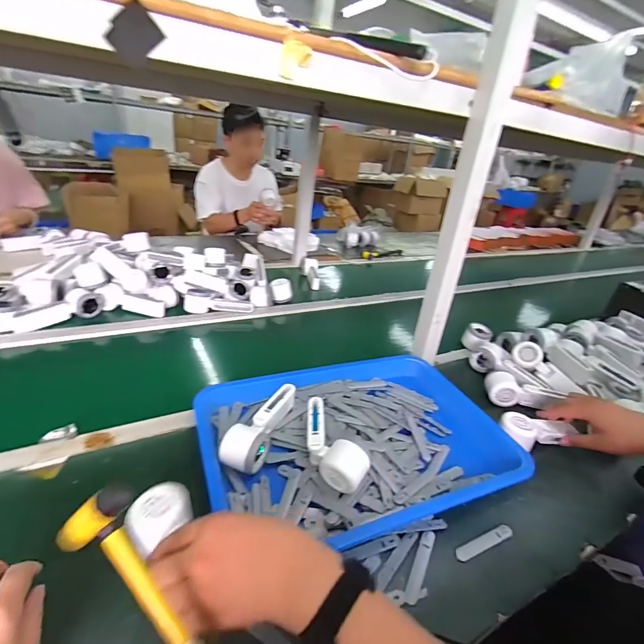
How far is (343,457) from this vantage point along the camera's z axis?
0.484 m

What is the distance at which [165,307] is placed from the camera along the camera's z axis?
35.65 inches

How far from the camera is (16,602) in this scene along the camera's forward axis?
26.9 centimetres

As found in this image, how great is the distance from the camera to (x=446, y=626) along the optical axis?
38.3 cm

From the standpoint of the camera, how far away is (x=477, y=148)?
610 millimetres

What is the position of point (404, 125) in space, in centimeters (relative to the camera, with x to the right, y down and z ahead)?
(27.6, -65.5, 121.8)

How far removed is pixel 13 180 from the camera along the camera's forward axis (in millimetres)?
1376

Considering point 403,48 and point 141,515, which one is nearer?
point 141,515

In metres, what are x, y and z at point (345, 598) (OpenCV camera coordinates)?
(0.020, 0.229, 0.302)

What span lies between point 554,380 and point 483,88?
57.9 cm

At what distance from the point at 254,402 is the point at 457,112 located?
614mm

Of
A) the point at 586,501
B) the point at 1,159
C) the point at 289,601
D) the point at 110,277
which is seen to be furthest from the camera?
the point at 1,159

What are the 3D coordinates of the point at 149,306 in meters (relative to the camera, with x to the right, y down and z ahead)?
(-0.436, -0.038, 0.918)

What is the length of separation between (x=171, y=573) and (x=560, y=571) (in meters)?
0.470

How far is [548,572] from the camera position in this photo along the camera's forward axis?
0.465m

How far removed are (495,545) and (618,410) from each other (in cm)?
31.3

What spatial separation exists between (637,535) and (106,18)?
59.98 inches

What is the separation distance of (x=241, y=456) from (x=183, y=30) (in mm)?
516

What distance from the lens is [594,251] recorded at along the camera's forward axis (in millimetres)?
2361

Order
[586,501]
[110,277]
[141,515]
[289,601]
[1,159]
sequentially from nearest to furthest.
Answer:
[289,601] < [141,515] < [586,501] < [110,277] < [1,159]

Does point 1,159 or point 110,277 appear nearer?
point 110,277

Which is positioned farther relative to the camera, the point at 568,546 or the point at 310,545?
the point at 568,546

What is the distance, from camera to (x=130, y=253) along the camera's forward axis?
97.0 centimetres
